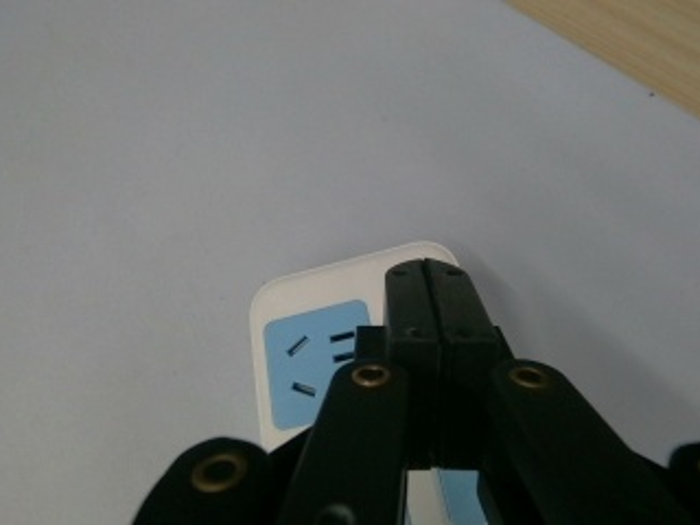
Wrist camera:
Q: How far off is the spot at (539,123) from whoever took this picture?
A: About 19.3 cm.
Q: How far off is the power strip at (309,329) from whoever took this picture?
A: About 15.1 cm.
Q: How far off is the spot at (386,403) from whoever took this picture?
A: About 6.5 cm.
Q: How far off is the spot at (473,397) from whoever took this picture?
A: About 7.7 cm.
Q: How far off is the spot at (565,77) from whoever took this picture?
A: About 19.9 cm.
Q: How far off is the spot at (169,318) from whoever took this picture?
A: About 19.8 cm.
